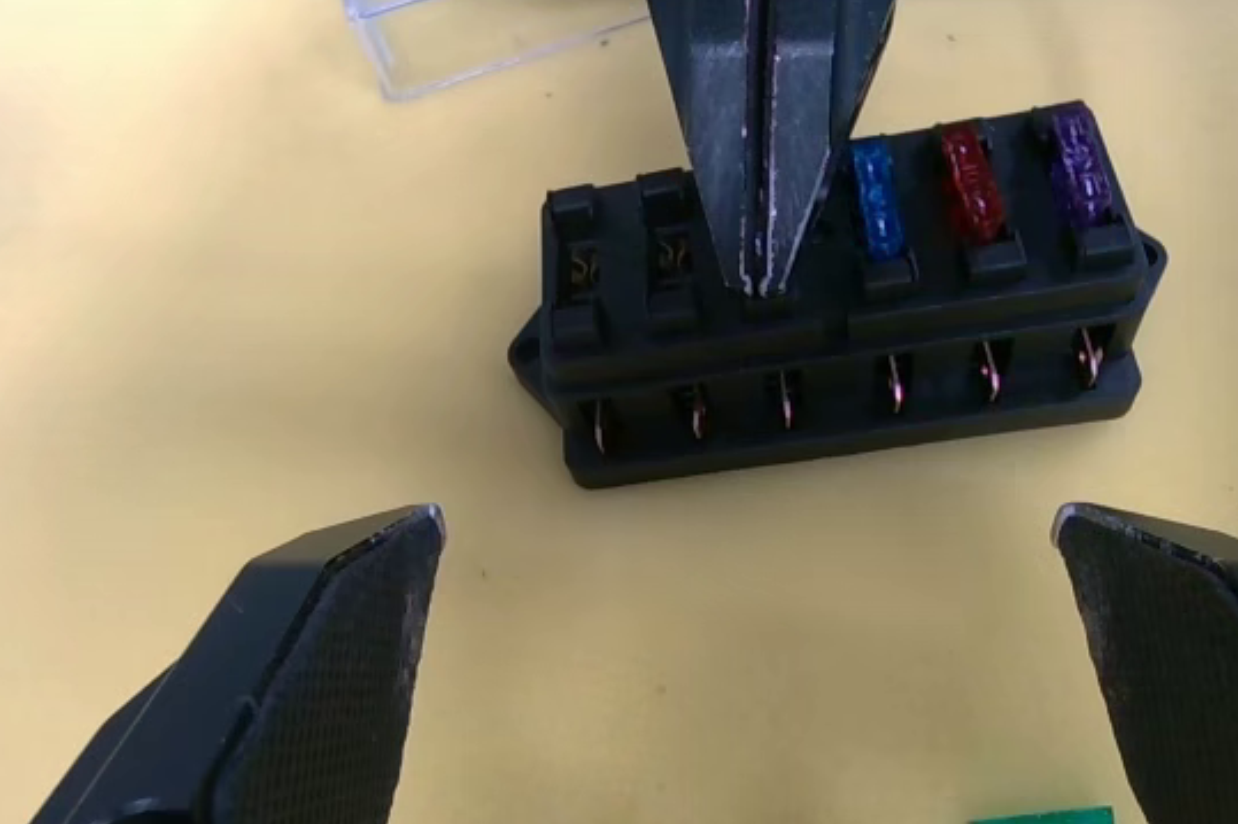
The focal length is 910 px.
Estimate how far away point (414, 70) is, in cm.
21.6
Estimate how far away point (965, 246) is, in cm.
13.1
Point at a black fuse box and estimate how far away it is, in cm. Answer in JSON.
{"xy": [970, 333], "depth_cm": 13.5}
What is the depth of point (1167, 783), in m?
0.079
